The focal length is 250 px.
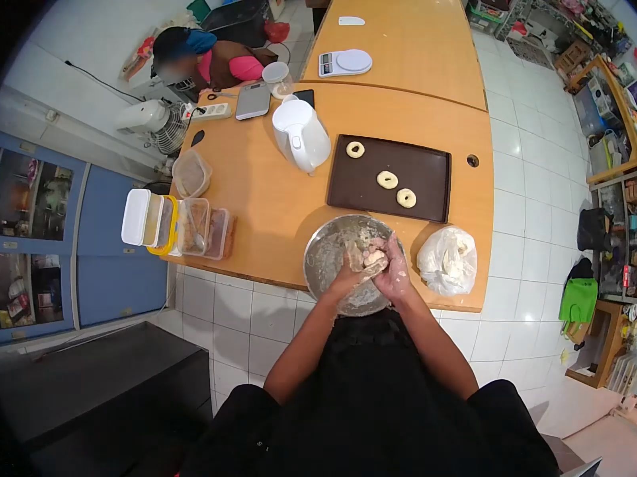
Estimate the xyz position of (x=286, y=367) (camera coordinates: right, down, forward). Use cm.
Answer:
(-6.3, 23.8, 40.7)

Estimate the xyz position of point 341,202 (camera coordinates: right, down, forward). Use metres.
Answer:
(0.069, -0.111, 0.741)

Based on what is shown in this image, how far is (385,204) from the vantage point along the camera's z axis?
710mm

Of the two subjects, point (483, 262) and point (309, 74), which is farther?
point (309, 74)

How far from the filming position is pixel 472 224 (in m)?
0.652

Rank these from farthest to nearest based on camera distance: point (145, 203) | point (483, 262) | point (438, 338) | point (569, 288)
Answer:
point (569, 288) > point (483, 262) > point (145, 203) > point (438, 338)

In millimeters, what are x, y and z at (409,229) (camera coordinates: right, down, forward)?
(274, -30, 703)

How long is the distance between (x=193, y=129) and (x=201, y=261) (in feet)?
1.727

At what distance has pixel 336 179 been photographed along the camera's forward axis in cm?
74.7

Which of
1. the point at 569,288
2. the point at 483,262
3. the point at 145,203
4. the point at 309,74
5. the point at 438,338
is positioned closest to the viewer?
the point at 438,338

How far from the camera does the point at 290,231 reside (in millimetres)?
769

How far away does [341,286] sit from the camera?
18.72 inches

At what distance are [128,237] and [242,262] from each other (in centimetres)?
39.8

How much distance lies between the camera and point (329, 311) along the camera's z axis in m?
0.457

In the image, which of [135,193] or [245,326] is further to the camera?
[245,326]

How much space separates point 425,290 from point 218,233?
0.642 m

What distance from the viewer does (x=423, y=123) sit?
0.707 meters

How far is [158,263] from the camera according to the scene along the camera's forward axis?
58.47 inches

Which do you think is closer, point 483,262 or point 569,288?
point 483,262

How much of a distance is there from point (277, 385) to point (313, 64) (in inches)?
39.61

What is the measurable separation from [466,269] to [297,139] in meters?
0.610

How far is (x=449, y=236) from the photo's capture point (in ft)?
1.949

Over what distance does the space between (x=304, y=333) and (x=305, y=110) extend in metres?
0.512
